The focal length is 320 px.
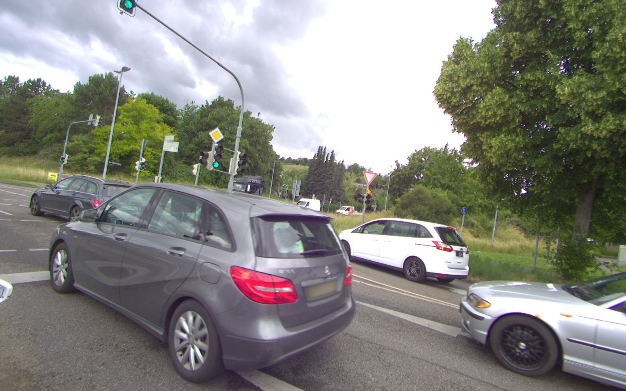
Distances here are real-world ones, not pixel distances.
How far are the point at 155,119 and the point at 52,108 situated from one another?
15100 mm

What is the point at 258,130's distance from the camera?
2365 inches

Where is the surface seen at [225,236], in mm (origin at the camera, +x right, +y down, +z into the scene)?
(-1072, 372, 3894)

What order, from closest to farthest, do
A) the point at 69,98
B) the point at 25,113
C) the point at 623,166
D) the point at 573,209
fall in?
1. the point at 623,166
2. the point at 573,209
3. the point at 69,98
4. the point at 25,113

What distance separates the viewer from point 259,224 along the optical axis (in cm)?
256

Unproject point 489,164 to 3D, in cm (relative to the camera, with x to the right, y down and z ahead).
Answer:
(631, -139, 1162)

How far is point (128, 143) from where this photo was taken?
4582 cm

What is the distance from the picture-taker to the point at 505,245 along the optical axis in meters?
24.8

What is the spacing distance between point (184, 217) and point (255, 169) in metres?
60.5

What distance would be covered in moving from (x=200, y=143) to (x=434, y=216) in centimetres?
4279

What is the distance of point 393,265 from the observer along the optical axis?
924 cm

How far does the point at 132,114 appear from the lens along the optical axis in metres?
48.4

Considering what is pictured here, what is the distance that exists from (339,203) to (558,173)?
68498mm

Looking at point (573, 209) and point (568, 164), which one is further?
point (573, 209)

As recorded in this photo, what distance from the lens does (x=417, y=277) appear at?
8.54m

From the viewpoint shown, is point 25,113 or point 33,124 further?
point 25,113

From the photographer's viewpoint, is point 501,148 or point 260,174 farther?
point 260,174

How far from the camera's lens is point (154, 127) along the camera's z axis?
50.4 m

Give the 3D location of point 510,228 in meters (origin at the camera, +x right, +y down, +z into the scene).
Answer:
(17.37, 2.10, 28.45)

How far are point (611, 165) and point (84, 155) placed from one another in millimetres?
52650

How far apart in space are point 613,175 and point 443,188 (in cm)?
2615

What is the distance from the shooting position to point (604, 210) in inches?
407

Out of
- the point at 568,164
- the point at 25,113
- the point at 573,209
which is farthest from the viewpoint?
the point at 25,113
